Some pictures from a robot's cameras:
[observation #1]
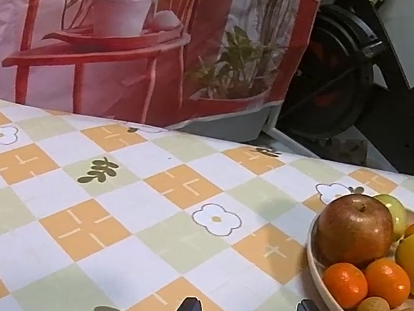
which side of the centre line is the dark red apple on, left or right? Right.
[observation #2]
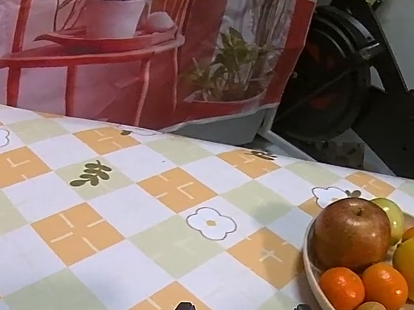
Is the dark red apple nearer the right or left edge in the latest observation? Right.
